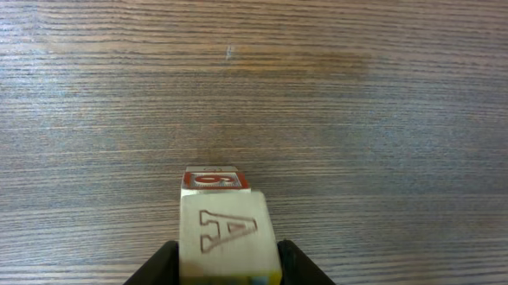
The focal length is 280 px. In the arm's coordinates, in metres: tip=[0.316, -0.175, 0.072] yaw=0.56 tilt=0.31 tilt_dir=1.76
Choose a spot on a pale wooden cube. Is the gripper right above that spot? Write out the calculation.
Pale wooden cube: at (229, 264)
Where the gripper would land: (228, 255)
Error right in the picture ≈ -0.001 m
Error up in the picture ≈ 0.004 m
Picture right, in the arm's axes = (cos(yaw), sin(yaw)) = (cos(0.56), sin(0.56)) = (0.847, 0.531)
Picture up, in the arm's axes = (-sin(yaw), cos(yaw)) = (-0.531, 0.847)
Move = error right * picture right + error up * picture up = -0.001 * (0.847, 0.531) + 0.004 * (-0.531, 0.847) = (-0.003, 0.003) m
Target = tip + move = (0.316, -0.175) + (-0.003, 0.003) = (0.313, -0.172) m
Distance to move = sqrt((-0.003)^2 + 0.003^2) = 0.004 m
Lined up (within 0.02 m)? 0.004 < 0.02, so yes
